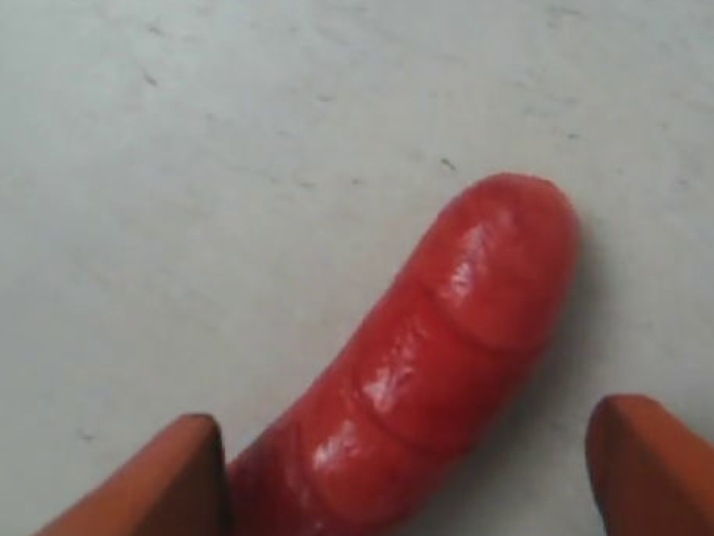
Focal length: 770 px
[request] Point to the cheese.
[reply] not in frame
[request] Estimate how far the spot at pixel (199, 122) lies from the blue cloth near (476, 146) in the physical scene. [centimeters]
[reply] no blue cloth visible
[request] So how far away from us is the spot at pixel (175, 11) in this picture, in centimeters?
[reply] 15.0 cm
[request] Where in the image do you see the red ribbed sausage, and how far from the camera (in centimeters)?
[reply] (413, 382), 12.1 cm
